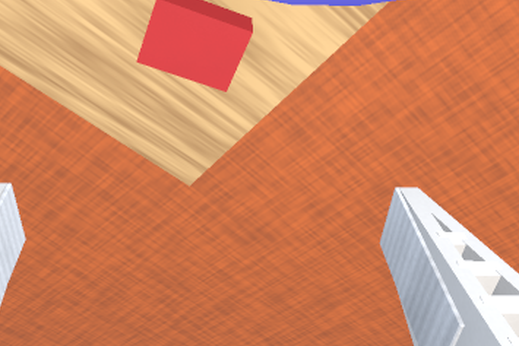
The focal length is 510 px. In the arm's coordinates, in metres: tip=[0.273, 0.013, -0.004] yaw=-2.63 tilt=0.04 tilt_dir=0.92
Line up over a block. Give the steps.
Block: pixel (195, 38)
Where the gripper would land: (215, 43)
Offset right in the picture ≈ -0.008 m
Offset up in the picture ≈ 0.002 m
Picture right, in the arm's axes = (cos(yaw), sin(yaw)) = (cos(-2.63), sin(-2.63)) = (-0.872, -0.490)
Picture up, in the arm's axes = (-sin(yaw), cos(yaw)) = (0.490, -0.872)
Move = offset right * picture right + offset up * picture up = -0.008 * (-0.872, -0.490) + 0.002 * (0.490, -0.872) = (0.008, 0.002) m
New position = tip + move = (0.273, 0.013) + (0.008, 0.002) = (0.281, 0.015) m
Distance to move = sqrt(0.008^2 + 0.002^2) = 0.008 m
Lined up already (within 0.02 m)? 0.008 < 0.02, so yes
